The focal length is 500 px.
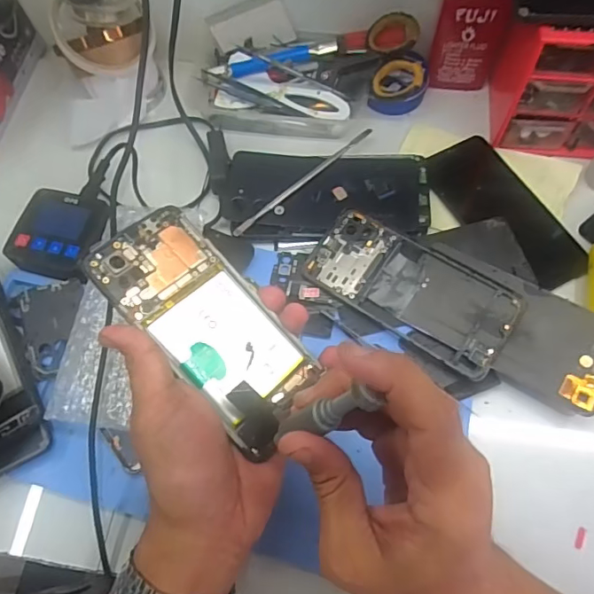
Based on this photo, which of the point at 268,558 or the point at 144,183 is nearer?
the point at 268,558

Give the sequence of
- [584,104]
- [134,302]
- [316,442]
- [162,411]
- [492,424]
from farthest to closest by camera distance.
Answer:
1. [584,104]
2. [492,424]
3. [134,302]
4. [162,411]
5. [316,442]

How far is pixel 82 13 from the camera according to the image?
0.429 metres

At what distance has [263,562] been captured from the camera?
0.327m

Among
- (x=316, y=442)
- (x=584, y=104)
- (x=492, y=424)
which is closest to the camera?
(x=316, y=442)

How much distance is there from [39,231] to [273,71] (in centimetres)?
25.9

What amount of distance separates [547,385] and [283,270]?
0.214 metres

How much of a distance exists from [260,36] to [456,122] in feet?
0.691

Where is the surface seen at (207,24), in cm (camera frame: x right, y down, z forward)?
(-8.8, -26.7, 48.6)

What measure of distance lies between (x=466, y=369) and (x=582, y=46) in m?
0.248

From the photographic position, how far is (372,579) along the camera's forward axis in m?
0.215

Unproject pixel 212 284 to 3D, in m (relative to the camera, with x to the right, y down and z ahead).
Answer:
(-0.053, -0.008, 0.308)

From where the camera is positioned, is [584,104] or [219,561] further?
[584,104]

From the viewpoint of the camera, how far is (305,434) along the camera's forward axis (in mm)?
229

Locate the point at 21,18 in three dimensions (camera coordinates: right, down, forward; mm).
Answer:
(-280, -283, 504)

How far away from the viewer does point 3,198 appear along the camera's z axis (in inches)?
18.48

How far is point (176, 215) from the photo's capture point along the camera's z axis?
1.045ft

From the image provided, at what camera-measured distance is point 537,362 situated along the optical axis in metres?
0.354

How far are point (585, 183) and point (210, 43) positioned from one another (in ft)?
1.240

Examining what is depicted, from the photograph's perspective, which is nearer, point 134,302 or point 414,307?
point 134,302

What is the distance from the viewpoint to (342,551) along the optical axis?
22.1 cm

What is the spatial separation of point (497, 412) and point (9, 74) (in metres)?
0.548

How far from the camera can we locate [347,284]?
15.53 inches
